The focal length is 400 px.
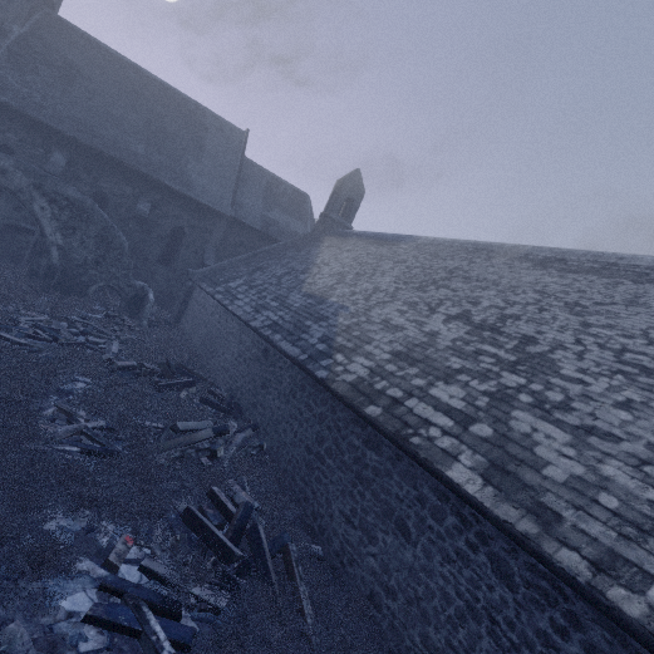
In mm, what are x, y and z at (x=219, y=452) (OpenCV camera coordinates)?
(-2358, 2720, 8788)

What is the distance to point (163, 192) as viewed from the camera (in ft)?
73.3

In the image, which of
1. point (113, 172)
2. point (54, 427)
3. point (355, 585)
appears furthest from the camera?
point (113, 172)

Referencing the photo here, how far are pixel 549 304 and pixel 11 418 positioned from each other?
11.7m

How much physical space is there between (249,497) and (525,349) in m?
6.33

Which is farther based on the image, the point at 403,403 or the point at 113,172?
the point at 113,172

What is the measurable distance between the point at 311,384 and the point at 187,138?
21042mm

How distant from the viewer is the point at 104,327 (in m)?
15.7

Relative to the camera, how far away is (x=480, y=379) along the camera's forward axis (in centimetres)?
782

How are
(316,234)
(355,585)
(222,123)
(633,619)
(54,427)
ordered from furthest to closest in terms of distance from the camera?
(222,123)
(316,234)
(54,427)
(355,585)
(633,619)

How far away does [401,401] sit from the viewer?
7811 mm

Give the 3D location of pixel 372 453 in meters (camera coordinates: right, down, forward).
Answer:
(0.83, 2.33, 7.52)

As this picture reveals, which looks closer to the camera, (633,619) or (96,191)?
(633,619)

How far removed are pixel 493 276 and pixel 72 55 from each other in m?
24.7

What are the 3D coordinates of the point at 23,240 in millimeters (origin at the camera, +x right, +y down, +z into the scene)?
(-14484, -4143, 18609)

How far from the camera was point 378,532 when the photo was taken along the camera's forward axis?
685 centimetres

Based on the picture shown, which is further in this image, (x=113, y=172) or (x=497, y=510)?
(x=113, y=172)

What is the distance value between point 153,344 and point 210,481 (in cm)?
965

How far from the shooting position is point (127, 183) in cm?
2137

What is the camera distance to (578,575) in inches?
173

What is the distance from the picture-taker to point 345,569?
23.5ft

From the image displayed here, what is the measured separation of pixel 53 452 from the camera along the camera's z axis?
6907mm

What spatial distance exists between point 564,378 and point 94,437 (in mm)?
9026
